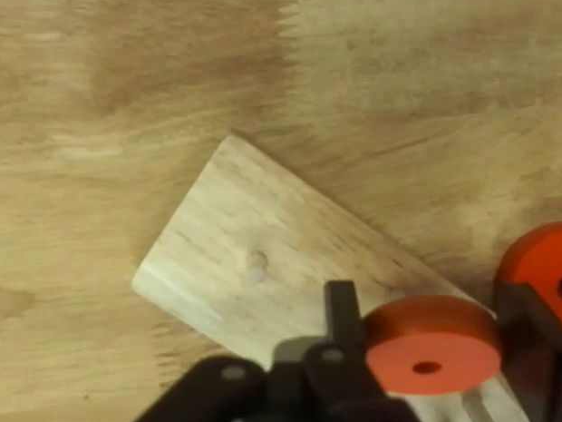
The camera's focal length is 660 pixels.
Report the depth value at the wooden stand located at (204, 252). 20.0 cm
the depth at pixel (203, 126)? 19.5 cm
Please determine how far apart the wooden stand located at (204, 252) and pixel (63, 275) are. 4.3 cm
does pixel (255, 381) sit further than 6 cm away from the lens yes
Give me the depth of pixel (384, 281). 20.3 cm
